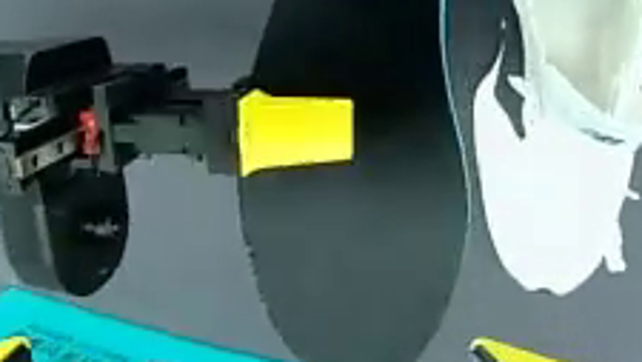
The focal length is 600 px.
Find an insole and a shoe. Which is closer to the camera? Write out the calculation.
Insole: at (358, 243), depth: about 21.9 cm
Shoe: at (566, 109), depth: about 25.4 cm
Comparison: 21.9 < 25.4
Closer: insole
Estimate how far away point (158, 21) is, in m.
0.51
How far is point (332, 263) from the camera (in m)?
0.23
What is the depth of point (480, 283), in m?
0.43
